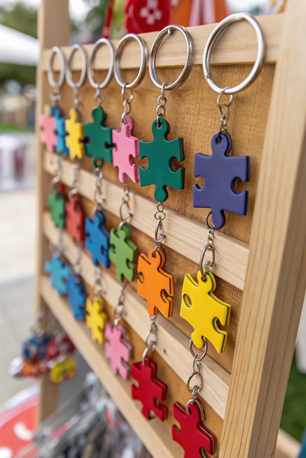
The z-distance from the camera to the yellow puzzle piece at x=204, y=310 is 10 inches.
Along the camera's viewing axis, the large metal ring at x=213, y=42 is 9 inches out.
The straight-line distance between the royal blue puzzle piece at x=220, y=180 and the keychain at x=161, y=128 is 2 inches.
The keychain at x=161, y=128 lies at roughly 11 inches from the camera.
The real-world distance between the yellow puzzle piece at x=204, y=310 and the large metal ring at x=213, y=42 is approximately 5 inches.
